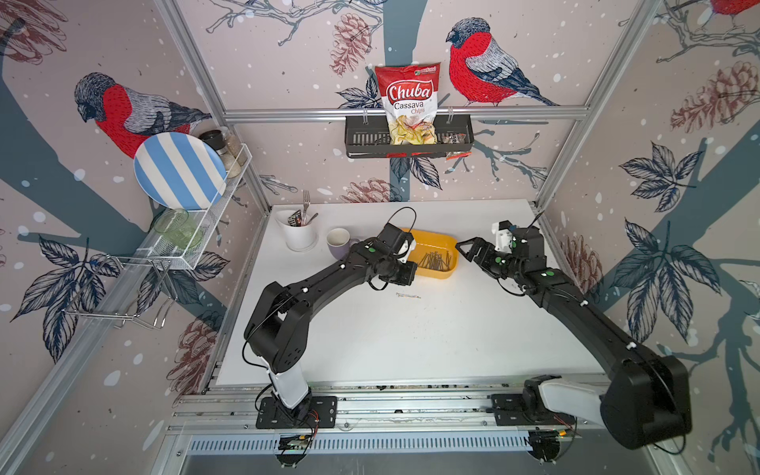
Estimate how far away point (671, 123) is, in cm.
68.8
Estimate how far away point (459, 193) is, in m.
1.24
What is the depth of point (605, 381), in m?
0.82
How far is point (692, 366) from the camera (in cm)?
66.2
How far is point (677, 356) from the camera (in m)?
0.70
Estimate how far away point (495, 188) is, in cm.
124.8
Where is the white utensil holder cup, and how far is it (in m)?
(298, 237), 1.019 m
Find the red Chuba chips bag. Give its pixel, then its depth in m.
(413, 120), 0.869 m
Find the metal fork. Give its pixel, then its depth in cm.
(305, 194), 107.3 cm
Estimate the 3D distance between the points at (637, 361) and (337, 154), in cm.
101.4
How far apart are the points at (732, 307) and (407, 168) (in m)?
0.95
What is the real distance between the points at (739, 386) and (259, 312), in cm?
94.1
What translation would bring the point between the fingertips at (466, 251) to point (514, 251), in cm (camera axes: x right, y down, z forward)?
6.6, -1.5, -17.1
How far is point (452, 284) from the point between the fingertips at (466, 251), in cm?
20.5
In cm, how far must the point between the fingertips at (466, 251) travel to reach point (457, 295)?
20.8
